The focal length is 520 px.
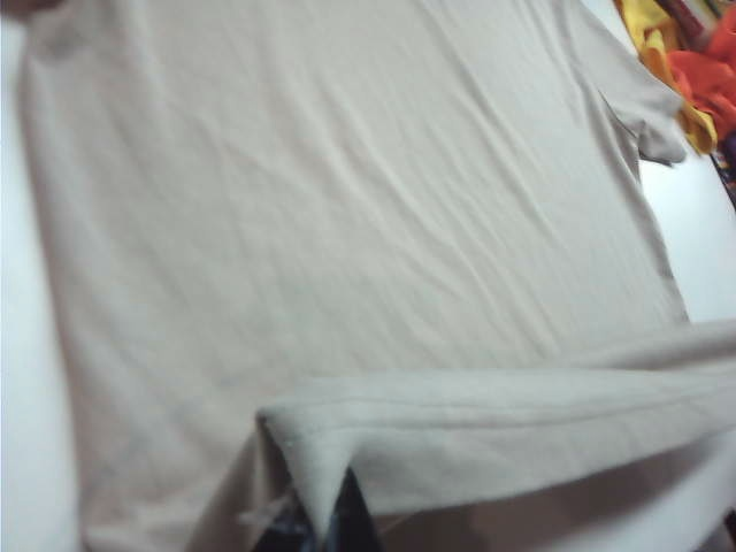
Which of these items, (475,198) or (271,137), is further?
(475,198)

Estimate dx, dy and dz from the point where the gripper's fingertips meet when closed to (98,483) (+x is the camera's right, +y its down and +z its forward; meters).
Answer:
(-0.082, 0.029, 0.076)

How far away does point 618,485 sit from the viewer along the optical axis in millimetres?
345

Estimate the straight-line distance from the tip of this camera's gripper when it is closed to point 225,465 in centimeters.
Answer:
11.6

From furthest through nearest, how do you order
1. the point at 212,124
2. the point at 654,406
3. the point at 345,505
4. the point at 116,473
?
the point at 654,406, the point at 212,124, the point at 116,473, the point at 345,505

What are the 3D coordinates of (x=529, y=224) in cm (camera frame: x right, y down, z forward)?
(11.0, -3.8, 37.8)

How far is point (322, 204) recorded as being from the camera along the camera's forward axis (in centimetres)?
26.2

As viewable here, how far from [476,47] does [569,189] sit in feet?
0.447

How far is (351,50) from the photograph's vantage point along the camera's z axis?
1.028ft

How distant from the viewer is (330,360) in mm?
237

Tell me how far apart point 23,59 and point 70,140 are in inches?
1.41

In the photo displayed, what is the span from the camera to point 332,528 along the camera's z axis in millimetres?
79

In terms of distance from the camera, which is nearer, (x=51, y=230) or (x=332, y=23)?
(x=51, y=230)

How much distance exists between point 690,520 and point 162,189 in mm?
421

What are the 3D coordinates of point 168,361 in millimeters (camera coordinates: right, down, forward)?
(-77, 31, 194)

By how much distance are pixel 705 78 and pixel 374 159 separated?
63.8 centimetres

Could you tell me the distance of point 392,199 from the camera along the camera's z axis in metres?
0.296

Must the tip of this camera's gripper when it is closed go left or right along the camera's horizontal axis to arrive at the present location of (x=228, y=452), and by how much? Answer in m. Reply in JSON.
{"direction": "left", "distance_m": 0.047}

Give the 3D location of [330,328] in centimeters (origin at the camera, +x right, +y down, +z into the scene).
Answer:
(-2.2, 2.4, 24.2)

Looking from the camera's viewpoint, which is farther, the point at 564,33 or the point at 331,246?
the point at 564,33

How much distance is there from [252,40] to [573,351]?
28.0 cm

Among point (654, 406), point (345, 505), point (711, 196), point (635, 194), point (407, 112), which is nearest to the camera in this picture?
point (345, 505)

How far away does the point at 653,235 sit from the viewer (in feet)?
1.644

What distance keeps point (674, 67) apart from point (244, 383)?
728 millimetres

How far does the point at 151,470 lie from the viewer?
0.181 metres

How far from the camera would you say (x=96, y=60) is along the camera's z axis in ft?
0.695

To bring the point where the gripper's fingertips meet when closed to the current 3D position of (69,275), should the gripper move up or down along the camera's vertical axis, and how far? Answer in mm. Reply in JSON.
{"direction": "up", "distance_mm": 39}
